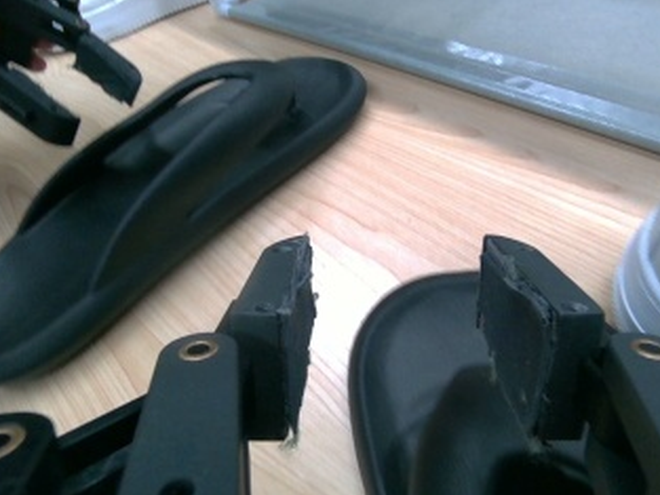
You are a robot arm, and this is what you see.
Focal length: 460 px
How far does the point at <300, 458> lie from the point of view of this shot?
About 185 millimeters.

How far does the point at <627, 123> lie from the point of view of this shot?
About 246 millimeters.

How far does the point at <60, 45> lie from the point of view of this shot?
About 278 millimeters.

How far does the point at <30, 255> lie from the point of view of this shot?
About 258 millimeters.

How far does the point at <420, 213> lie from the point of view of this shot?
About 248 millimeters.

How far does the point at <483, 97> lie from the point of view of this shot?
About 294 millimeters.

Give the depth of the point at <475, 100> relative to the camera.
About 295 millimeters.

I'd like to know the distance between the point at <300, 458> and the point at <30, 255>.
About 185 millimeters.

